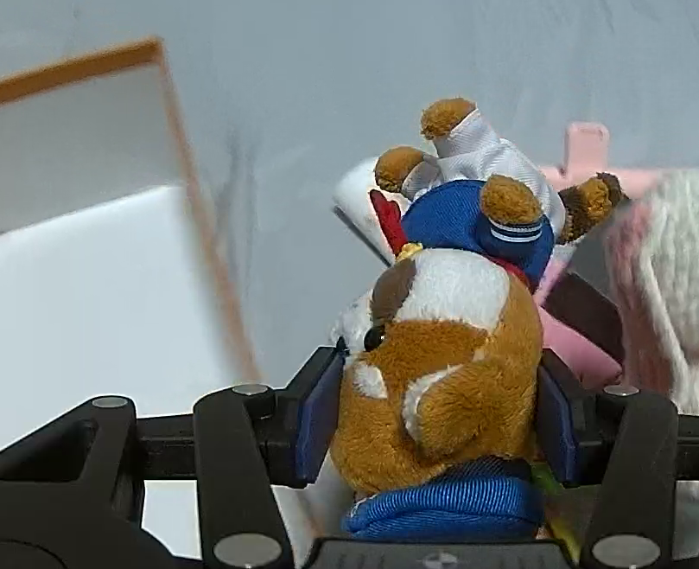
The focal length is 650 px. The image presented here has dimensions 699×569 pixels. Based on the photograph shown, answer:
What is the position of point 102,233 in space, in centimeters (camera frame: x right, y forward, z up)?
(-15.8, 38.9, 2.9)

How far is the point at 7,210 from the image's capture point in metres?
0.374

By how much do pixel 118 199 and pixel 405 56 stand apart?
0.831 feet

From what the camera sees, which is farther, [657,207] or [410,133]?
[410,133]

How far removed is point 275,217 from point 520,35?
0.288 m

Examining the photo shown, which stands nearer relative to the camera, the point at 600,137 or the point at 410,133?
the point at 600,137

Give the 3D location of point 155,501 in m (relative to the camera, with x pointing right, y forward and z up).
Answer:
(-0.098, 0.301, -0.109)

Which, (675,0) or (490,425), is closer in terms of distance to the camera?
(490,425)

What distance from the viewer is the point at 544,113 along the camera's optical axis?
46.5 cm

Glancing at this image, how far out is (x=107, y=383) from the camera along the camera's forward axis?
1.098 feet

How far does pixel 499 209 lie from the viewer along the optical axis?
0.541 feet

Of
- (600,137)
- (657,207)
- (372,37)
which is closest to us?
(657,207)

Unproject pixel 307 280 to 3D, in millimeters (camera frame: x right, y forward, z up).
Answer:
(-25, 376, 2)

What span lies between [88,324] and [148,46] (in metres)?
0.159

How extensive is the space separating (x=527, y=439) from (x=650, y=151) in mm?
393

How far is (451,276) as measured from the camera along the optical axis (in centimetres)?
14.0

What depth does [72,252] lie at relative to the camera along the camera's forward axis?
0.381 meters

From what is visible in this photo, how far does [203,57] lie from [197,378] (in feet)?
0.910

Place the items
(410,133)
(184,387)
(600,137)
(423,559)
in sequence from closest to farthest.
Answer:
(423,559) < (184,387) < (600,137) < (410,133)

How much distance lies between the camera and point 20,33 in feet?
1.686

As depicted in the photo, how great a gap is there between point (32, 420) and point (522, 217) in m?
0.284

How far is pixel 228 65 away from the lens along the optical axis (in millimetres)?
484

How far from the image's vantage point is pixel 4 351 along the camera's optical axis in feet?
1.116
